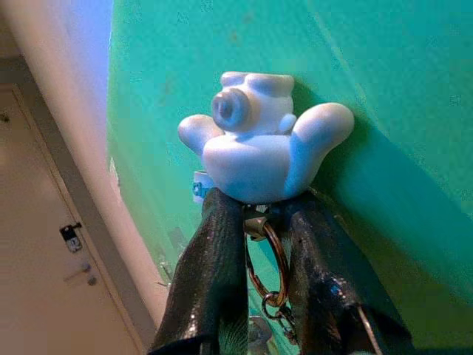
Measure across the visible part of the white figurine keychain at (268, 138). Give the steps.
Physical size ≈ 3.5 cm
Opposite edges: (214, 96), (315, 175)
Size in pixels = sqrt((315 - 214)^2 + (175 - 96)^2) = 128 px
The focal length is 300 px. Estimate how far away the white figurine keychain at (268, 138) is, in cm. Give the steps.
Depth = focal length * physical size / size in pixels = 300 * 3.5 / 128 = 8.2 cm
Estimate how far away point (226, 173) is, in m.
0.085
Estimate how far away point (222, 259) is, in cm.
6.5
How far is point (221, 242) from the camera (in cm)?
6.9
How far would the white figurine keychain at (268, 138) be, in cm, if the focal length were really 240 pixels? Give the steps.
Depth = focal length * physical size / size in pixels = 240 * 3.5 / 128 = 6.6 cm
